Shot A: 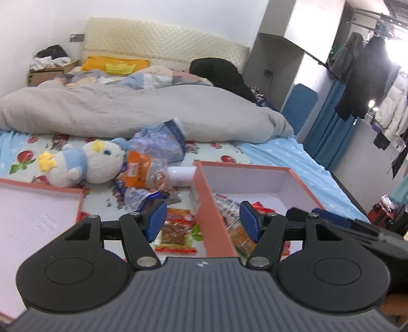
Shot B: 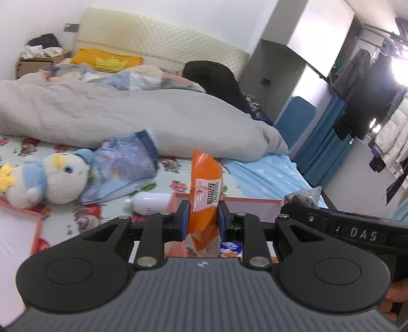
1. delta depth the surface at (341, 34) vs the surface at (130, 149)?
approximately 34.7 inches
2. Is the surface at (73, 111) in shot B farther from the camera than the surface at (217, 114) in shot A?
no
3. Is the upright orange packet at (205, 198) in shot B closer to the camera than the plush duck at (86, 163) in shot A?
yes
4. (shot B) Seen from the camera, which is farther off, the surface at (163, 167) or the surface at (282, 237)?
the surface at (163, 167)
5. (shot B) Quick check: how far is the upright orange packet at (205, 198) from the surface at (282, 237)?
approximately 2.7 inches
